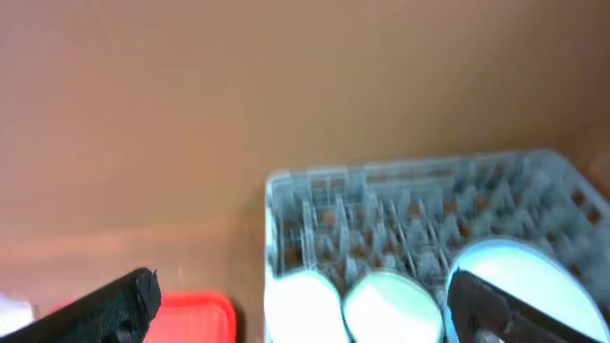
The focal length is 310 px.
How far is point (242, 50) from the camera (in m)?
0.356
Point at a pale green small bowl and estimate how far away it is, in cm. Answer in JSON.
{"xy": [391, 305], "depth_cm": 34.3}
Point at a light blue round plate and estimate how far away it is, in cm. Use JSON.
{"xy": [519, 285], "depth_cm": 33.4}
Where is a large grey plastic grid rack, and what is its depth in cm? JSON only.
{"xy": [418, 219], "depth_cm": 53.5}
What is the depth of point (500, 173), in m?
0.524
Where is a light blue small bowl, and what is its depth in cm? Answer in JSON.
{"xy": [300, 305], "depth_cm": 35.3}
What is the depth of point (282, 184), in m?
0.514
